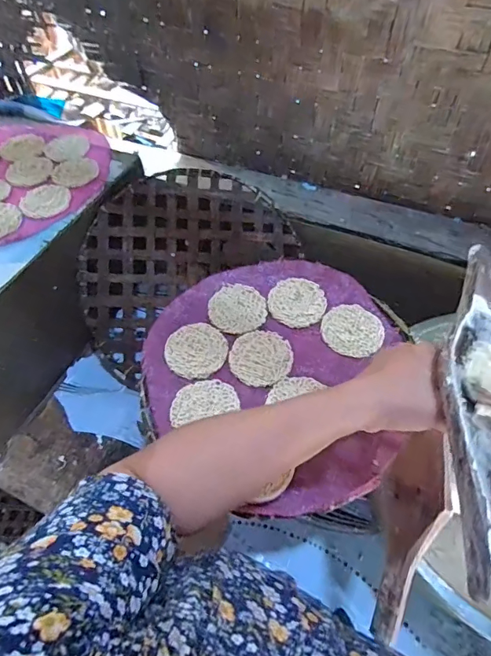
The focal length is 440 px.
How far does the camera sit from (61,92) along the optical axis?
1.204 metres

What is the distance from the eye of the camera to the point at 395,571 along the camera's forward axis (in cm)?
39.0

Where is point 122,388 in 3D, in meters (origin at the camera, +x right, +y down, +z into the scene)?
(-0.221, 0.107, 0.790)

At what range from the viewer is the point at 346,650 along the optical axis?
0.310 metres

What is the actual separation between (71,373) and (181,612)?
60.0 centimetres

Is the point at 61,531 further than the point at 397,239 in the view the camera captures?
No

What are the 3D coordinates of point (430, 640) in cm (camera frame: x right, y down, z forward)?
(22.8, 38.5, 56.7)

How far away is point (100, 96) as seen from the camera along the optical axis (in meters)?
1.217

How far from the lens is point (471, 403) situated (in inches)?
11.63

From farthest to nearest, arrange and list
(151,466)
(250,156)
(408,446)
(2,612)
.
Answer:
(250,156) > (408,446) > (151,466) > (2,612)

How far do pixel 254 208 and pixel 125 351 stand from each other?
0.334 meters

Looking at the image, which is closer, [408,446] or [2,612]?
[2,612]

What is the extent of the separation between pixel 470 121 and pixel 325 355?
1.592 feet

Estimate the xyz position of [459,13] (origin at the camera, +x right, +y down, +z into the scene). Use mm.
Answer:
(300, -439, 604)

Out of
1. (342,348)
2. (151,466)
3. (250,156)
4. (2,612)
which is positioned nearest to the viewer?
(2,612)

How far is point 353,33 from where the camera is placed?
0.683 metres

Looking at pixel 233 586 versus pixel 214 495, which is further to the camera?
pixel 214 495

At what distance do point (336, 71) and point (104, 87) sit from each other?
30.32 inches

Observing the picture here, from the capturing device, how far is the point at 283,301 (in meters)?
0.612

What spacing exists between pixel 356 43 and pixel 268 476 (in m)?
0.685

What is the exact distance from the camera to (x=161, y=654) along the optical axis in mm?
223

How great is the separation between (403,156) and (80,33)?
28.57 inches

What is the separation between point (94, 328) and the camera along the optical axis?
0.741 m
